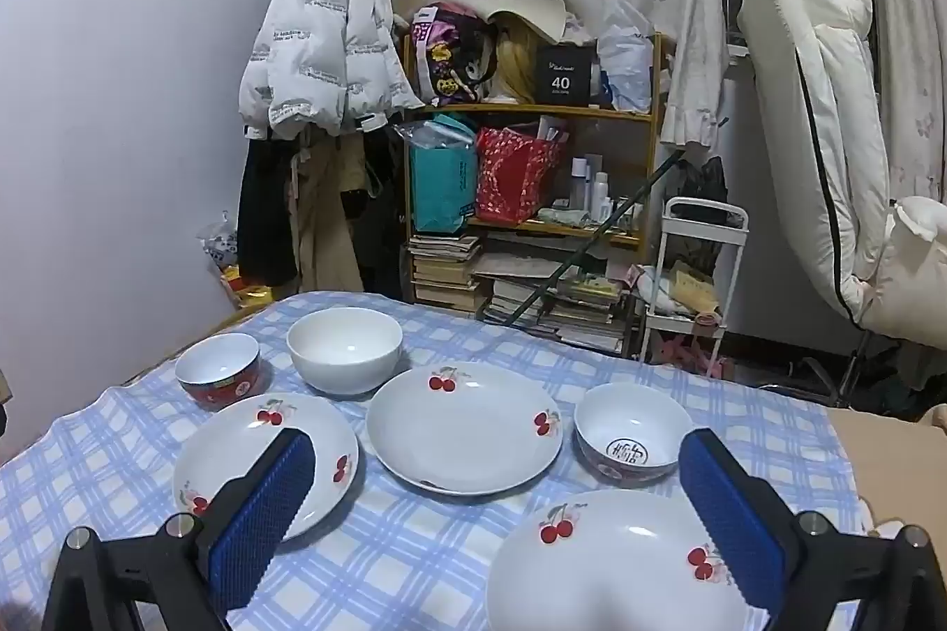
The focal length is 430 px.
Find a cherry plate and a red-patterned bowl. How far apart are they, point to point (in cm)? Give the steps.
Cherry plate: pixel (454, 428), depth: about 42.4 cm
Red-patterned bowl: pixel (218, 359), depth: about 45.7 cm
Gap across the image: about 31.3 cm
Depth gap = 45.7 - 42.4 = 3.3 cm
Distance = sqrt(gap across the image^2 + depth gap^2) = sqrt(31.3^2 + 3.3^2) = 31.5 cm
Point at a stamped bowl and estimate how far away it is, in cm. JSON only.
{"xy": [632, 428], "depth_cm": 41.0}
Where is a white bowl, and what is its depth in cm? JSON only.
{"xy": [342, 349], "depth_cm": 51.5}
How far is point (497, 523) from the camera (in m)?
0.316
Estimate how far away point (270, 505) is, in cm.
7.6
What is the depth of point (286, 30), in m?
0.770
